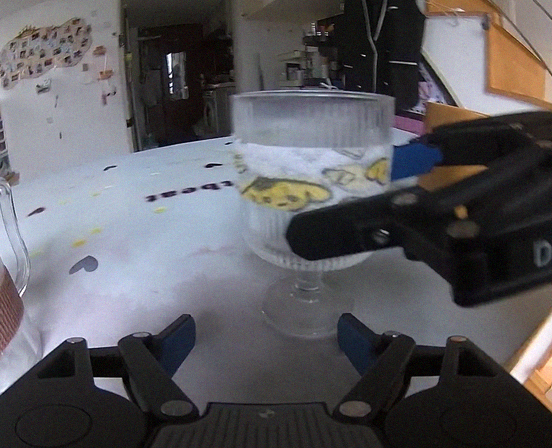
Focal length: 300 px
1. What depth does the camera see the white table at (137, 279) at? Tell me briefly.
0.21 m.
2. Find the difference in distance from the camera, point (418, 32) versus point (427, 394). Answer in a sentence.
It's 0.75 m farther away.
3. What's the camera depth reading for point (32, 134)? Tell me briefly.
1.87 m.
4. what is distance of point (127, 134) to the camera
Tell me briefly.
Depth: 2.30 m.
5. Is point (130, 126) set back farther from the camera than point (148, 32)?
nope
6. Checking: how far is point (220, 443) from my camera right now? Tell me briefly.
Around 0.04 m.
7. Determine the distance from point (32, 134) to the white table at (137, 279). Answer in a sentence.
It comes to 2.70 m.
